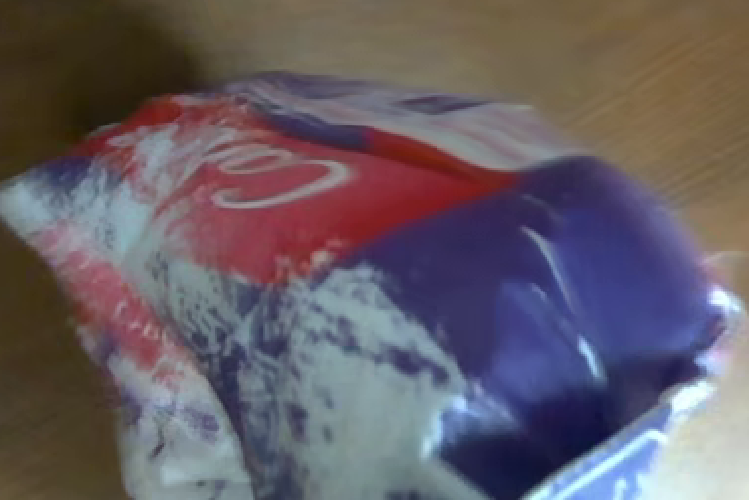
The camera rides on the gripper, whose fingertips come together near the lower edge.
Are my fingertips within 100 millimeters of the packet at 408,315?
yep

